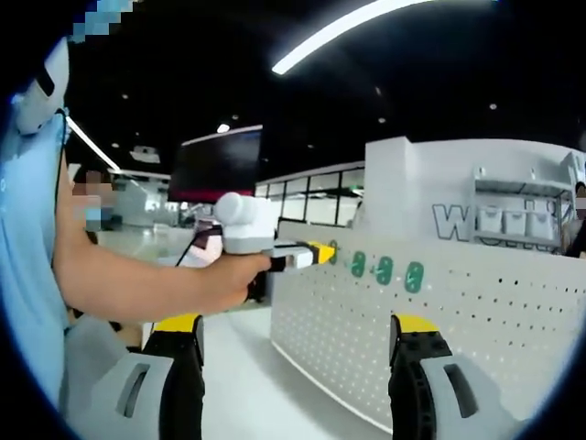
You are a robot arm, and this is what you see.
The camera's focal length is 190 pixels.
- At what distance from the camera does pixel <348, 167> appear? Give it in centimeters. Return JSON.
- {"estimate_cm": 384.9}
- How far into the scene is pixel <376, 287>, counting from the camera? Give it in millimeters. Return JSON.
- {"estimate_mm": 279}
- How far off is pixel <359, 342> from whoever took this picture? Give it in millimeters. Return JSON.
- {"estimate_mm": 287}
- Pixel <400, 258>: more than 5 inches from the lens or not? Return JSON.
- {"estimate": true}
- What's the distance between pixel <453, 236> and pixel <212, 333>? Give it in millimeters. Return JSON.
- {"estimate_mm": 2669}
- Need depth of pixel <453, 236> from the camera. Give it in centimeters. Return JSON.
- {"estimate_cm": 188.3}
